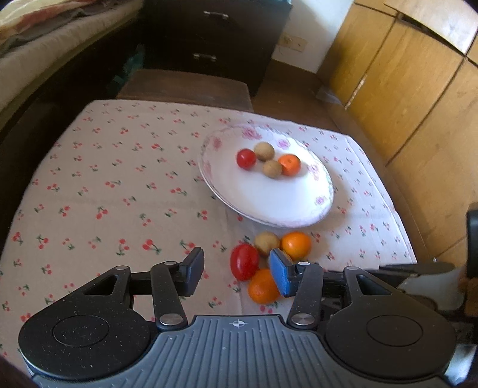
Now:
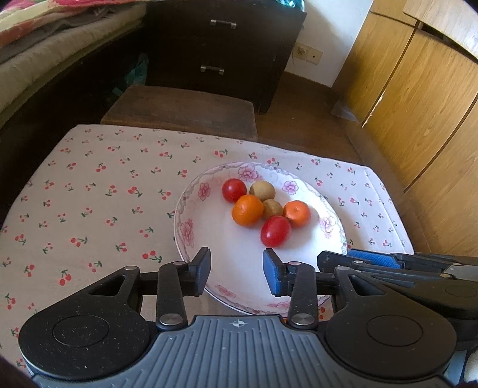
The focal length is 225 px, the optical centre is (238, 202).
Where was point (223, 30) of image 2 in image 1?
[216, 21]
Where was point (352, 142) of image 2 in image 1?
[336, 123]
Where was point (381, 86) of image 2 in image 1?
[362, 71]
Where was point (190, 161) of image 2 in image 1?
[200, 126]
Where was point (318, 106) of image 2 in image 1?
[303, 91]
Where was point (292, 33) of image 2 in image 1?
[279, 23]
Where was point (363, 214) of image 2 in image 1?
[345, 170]
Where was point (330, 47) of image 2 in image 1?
[315, 36]
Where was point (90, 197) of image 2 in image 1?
[118, 152]
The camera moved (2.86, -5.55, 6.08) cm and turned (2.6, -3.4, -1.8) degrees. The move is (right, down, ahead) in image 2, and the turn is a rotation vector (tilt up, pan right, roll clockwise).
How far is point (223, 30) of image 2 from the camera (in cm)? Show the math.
Match in image 1: (216, 21)
Lens distortion: too large to triangulate
Estimated depth ≈ 63.4 cm
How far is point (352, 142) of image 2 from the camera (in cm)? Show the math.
Match in image 1: (336, 123)
Lens distortion: too large to triangulate
Estimated depth ≈ 101.6 cm
